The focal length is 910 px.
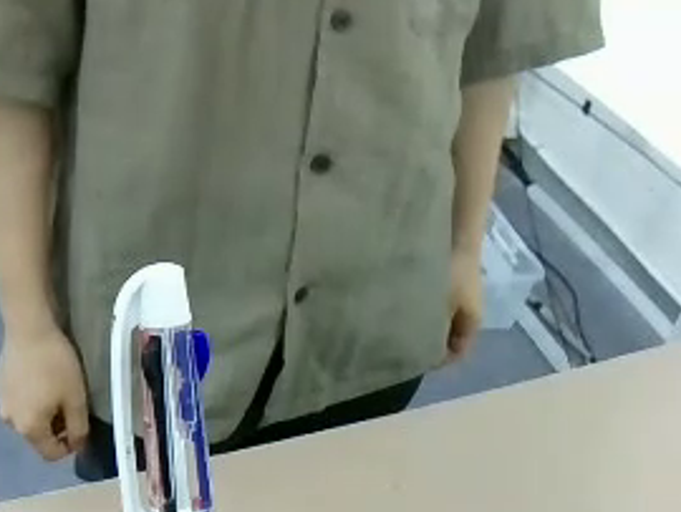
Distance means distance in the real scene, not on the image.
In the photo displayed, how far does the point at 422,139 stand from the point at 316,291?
12.0 cm

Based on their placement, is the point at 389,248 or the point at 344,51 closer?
the point at 344,51

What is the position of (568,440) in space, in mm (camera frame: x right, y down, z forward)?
(129, 98, 490)

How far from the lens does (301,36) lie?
0.511m

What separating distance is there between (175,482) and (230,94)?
41.6 cm

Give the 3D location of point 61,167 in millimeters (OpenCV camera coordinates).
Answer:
(-169, -57, 544)

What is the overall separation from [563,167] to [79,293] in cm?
153.2

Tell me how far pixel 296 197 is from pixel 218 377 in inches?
5.11

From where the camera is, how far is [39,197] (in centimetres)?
53.7

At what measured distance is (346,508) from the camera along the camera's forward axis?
42.6 centimetres

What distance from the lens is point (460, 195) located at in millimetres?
705

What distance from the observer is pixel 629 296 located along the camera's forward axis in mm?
1627

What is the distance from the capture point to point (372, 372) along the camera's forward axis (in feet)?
2.160

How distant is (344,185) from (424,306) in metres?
0.139

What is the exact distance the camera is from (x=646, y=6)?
1075 mm

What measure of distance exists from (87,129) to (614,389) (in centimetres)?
34.4

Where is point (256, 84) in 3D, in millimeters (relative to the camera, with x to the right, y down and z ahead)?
(-46, -98, 514)

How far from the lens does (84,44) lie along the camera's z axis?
493 millimetres

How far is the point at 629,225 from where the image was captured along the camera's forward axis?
70.24 inches

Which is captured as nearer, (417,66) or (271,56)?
(271,56)
